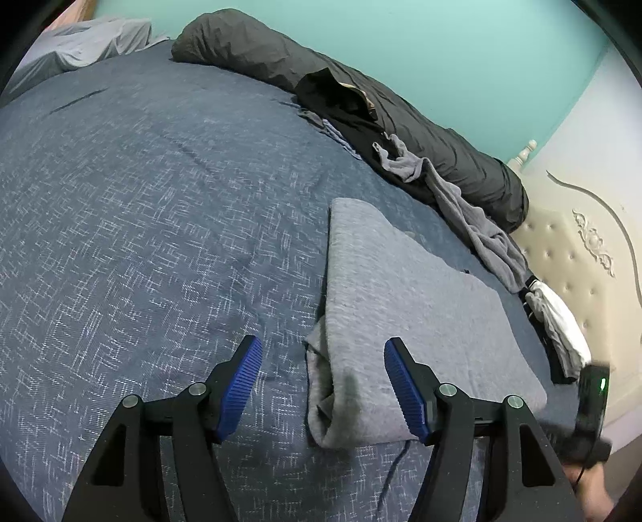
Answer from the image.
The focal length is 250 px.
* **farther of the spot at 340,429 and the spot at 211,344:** spot at 211,344
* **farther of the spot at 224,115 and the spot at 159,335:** spot at 224,115
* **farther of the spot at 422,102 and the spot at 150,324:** spot at 422,102
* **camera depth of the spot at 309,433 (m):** 0.159
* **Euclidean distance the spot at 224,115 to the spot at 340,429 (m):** 0.506
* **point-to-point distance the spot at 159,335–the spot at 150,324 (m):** 0.011
